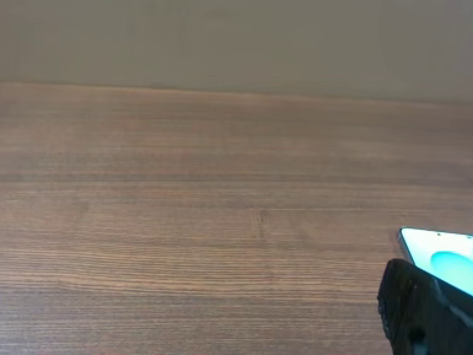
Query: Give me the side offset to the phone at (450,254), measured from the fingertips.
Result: 219 millimeters to the right
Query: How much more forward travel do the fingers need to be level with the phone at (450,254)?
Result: about 188 millimeters
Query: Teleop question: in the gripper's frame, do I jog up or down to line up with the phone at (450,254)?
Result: down
